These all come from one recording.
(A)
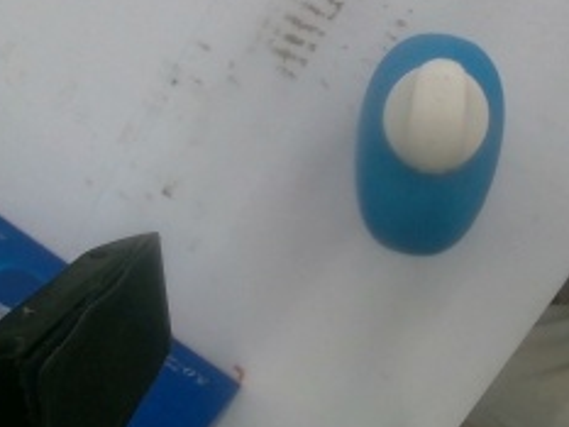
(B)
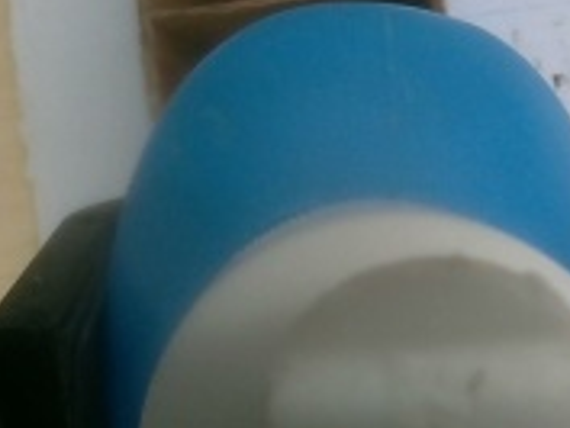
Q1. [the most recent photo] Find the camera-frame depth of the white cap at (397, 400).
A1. 2.2 inches.

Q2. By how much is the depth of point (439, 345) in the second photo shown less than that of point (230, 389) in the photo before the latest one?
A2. 12.1 inches.

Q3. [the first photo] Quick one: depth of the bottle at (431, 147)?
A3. 6.3 inches.

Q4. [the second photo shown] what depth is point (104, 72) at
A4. 16.1 inches.

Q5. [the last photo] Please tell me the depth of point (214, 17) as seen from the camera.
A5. 9.2 inches.

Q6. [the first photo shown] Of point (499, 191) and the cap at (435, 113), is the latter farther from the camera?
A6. No.

